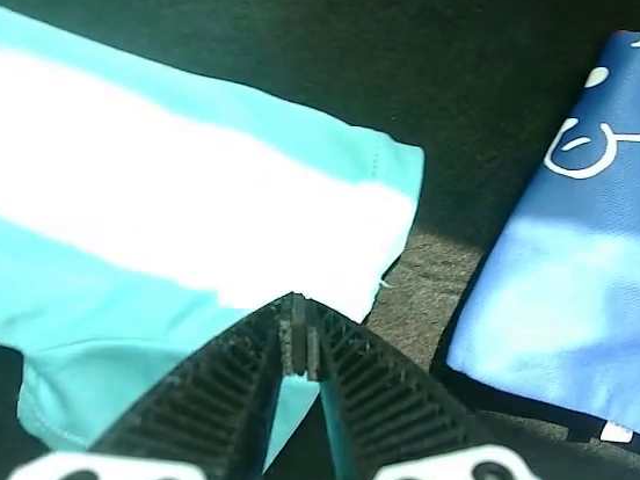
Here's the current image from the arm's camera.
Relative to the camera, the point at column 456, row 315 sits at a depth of 26.6 centimetres.
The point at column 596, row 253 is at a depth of 20.5 centimetres.
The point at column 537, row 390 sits 21.1 centimetres from the camera.
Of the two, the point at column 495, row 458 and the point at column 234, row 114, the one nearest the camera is the point at column 495, row 458.
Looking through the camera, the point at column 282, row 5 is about 24.5 centimetres away.
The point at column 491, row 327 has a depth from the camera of 21.4 centimetres.
